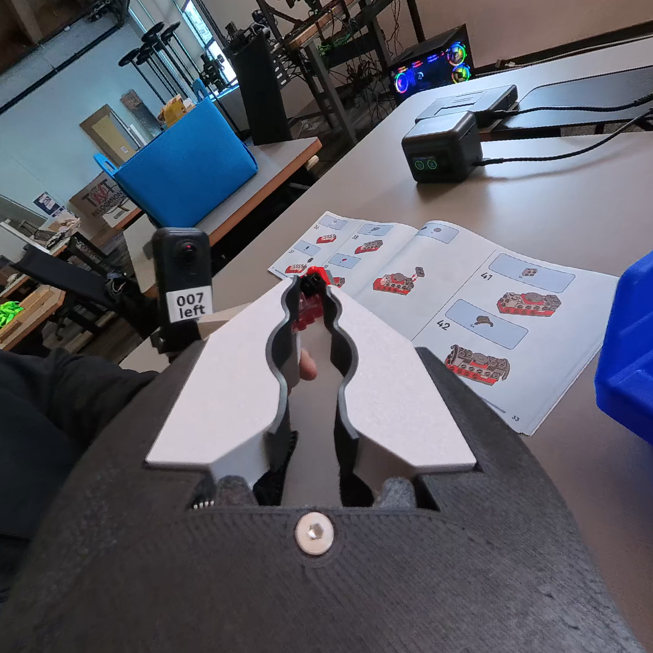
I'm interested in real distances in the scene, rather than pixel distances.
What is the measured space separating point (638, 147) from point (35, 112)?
23.382 ft

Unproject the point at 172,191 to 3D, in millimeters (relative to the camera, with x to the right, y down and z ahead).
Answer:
(-507, -444, 1016)

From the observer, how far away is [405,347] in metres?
0.10

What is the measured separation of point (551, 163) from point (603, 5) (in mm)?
2548

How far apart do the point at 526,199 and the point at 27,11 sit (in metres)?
7.21

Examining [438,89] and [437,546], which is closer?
[437,546]

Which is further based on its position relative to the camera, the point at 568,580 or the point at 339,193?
the point at 339,193

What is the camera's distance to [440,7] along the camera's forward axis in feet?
7.59

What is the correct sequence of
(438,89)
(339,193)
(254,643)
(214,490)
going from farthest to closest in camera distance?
(438,89)
(339,193)
(214,490)
(254,643)

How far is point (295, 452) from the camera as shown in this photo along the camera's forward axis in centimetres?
26.5

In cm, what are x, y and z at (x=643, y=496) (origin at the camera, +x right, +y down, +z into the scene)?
(14.7, 7.8, 15.9)

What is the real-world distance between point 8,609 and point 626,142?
0.45 m

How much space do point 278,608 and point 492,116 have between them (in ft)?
1.71

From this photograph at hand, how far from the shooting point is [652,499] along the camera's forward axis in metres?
0.16

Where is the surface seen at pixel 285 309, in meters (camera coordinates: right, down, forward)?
(-0.014, -0.006, 0.109)

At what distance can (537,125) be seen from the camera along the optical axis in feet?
1.20

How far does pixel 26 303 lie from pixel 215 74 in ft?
7.91

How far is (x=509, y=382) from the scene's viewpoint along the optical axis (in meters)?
0.22

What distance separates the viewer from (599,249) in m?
0.24

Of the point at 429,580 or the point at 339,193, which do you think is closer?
the point at 429,580

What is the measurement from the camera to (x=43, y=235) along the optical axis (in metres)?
3.31

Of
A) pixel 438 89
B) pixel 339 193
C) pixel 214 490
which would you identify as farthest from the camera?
pixel 438 89

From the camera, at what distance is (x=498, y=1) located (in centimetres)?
207.6
